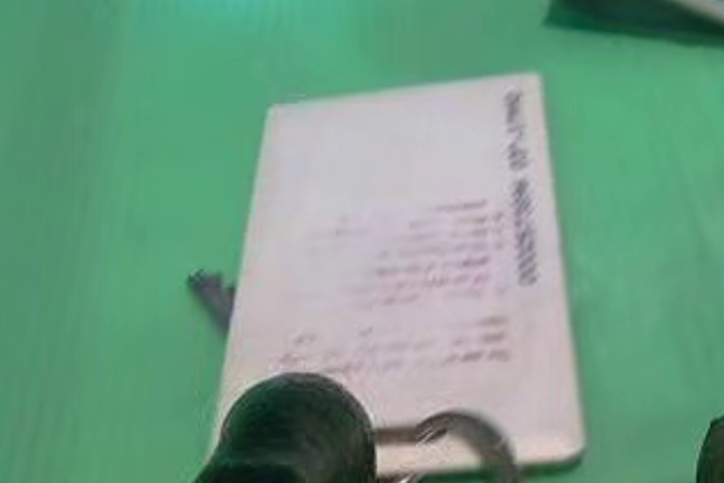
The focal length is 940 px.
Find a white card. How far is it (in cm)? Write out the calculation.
Pixel: (403, 267)
Edge pixels: (235, 306), (561, 266)
Size in the image = √((561 - 235)² + (306 - 266)²) = 328 px
Real size ≈ 5.3 cm
Distance from the camera = focal length · real size / size in the image = 940 · 5.3 / 328 = 15.2 cm
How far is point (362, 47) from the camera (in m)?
0.195
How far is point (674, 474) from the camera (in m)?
0.130
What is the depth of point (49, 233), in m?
0.178
